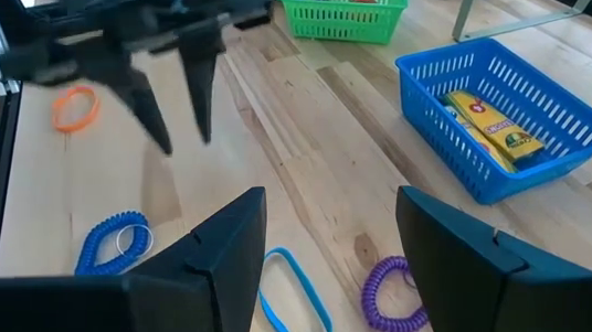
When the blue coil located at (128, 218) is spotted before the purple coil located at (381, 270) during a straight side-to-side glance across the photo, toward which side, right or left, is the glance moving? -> right
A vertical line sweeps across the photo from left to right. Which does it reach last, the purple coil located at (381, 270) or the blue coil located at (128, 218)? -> the purple coil
